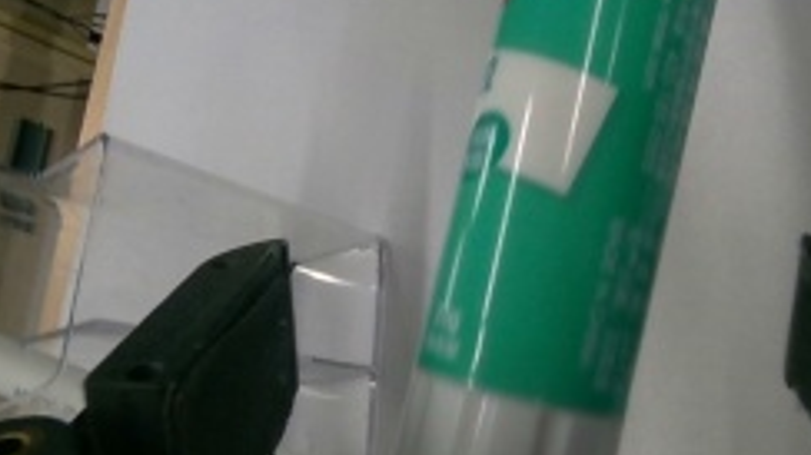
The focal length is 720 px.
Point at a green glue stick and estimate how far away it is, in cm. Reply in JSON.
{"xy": [533, 323], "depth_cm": 7.4}
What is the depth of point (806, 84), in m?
0.147
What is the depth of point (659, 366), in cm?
15.3
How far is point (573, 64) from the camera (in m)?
0.076
